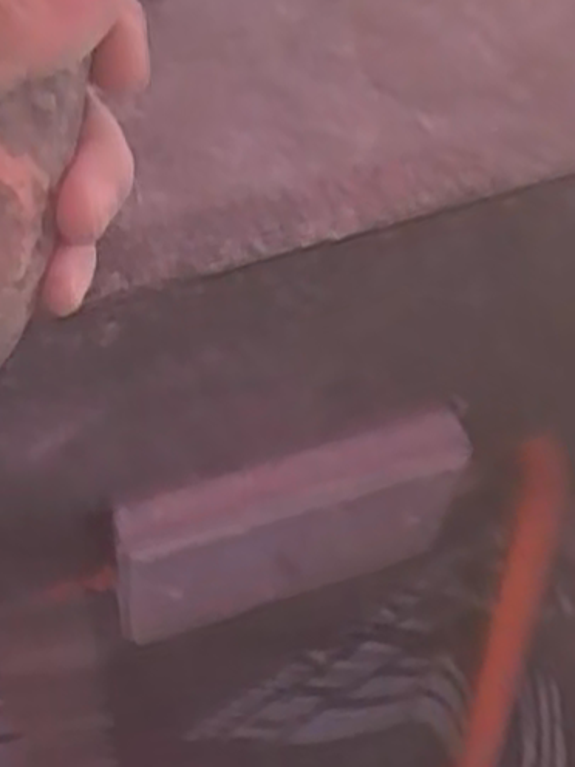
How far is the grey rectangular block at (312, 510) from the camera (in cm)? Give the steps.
Opposite edges: (117, 570), (468, 464)
Physical size ≈ 11.9 cm
Size in pixels = √((468 - 117)² + (570 - 464)²) = 367 px
Focal length ≈ 1210 px
Distance from the camera = focal length × physical size / size in pixels = 1210 × 11.9 / 367 = 39.2 cm
